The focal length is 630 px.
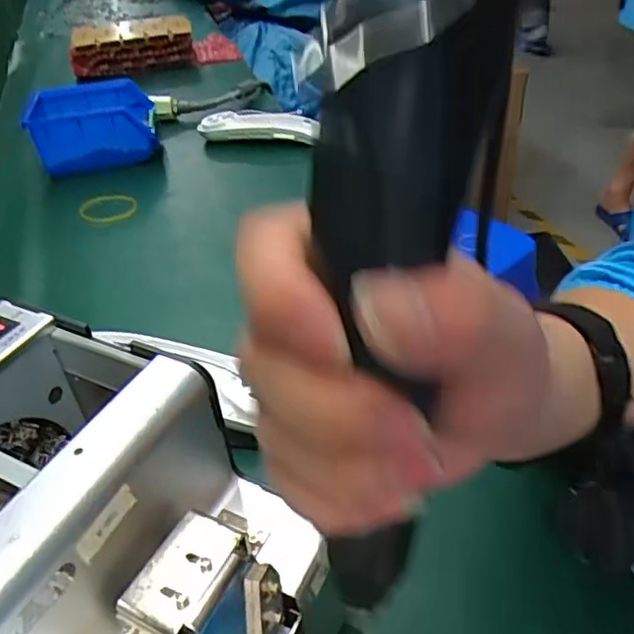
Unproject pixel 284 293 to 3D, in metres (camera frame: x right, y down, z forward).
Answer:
(-0.008, -0.006, 0.152)

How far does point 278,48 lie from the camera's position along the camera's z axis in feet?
4.70

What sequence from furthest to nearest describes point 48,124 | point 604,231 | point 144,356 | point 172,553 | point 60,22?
point 604,231, point 60,22, point 48,124, point 144,356, point 172,553

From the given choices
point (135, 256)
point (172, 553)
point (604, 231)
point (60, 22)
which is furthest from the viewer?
point (604, 231)

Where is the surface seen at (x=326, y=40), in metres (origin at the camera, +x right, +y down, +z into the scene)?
(0.022, -0.643, 1.469)

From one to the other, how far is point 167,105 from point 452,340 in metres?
0.79

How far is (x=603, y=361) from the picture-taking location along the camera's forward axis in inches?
10.12

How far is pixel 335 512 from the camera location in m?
0.17

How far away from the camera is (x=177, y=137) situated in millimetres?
809

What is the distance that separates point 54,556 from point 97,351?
0.10m

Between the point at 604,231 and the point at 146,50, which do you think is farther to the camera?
the point at 604,231

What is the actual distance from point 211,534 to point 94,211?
51.2 centimetres

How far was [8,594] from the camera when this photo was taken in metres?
0.18

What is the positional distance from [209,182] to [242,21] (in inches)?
34.36

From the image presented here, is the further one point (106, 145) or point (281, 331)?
point (106, 145)

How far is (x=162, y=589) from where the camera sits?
0.22 metres

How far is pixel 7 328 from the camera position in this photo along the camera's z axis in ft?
0.90

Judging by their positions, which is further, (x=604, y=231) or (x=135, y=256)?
(x=604, y=231)

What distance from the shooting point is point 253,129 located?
752 mm

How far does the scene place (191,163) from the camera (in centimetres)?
75.1

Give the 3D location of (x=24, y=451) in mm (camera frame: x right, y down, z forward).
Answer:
(-133, 61, 286)

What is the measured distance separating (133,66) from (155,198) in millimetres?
440

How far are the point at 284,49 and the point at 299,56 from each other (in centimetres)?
4.6
